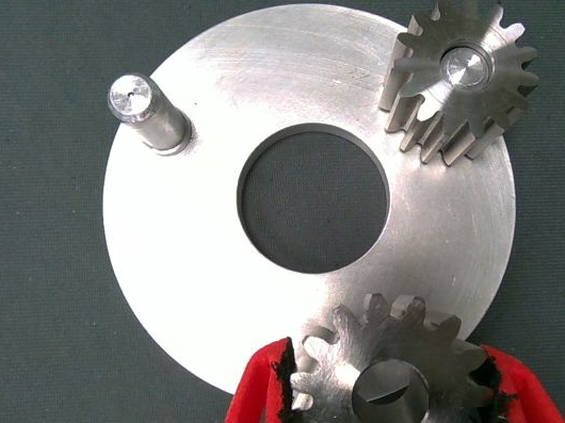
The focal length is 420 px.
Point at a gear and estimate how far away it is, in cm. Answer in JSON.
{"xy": [457, 87], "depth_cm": 11.0}
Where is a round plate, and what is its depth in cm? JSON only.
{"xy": [275, 72], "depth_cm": 13.5}
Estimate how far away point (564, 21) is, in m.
0.151
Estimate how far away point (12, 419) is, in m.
0.130
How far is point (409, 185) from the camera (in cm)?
13.5
